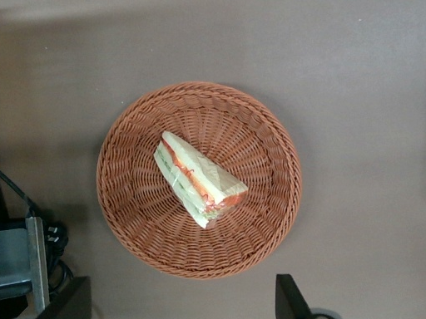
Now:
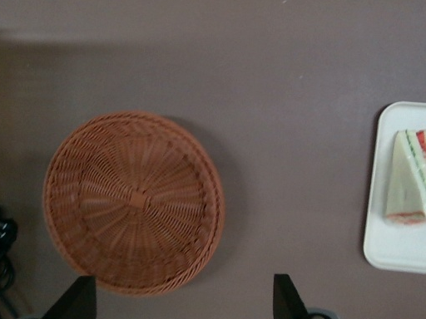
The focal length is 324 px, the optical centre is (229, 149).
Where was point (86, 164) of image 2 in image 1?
[135, 149]
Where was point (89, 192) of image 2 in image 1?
[143, 179]
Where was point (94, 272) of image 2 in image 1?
[165, 260]
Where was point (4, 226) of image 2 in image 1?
[55, 230]
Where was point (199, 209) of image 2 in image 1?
[267, 178]
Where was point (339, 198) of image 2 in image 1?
[410, 145]
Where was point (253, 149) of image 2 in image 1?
[315, 106]
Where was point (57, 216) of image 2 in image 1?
[116, 210]
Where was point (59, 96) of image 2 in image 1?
[89, 79]
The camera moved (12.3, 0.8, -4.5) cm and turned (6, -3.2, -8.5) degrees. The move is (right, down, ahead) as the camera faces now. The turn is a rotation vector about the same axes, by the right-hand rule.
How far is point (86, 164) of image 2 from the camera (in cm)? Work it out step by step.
Same point in image 1: (135, 149)
Lens distortion: small
Without the rotation = (135, 149) rotated by (-6, 3.2, 8.5) degrees = (153, 170)
Disparity in x = 153 - 86 = 67 px
Pixels from centre = 153 - 229 = -76 px
Depth = (focal length * move right - pixels from centre * move ahead) / disparity = (324 * 12.3 - (-76) * (-4.5)) / 67 = (3985.2 - 342) / 67 = 3643.2 / 67 = 54.4 cm
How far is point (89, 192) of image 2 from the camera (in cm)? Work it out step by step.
Same point in image 1: (143, 179)
Lens distortion: small
Without the rotation = (143, 179) rotated by (-6, 3.2, 8.5) degrees = (155, 201)
Disparity in x = 155 - 89 = 66 px
Pixels from centre = 155 - 229 = -74 px
Depth = (focal length * move right - pixels from centre * move ahead) / disparity = (324 * 12.3 - (-74) * (-4.5)) / 66 = (3985.2 - 333) / 66 = 3652.2 / 66 = 55.3 cm
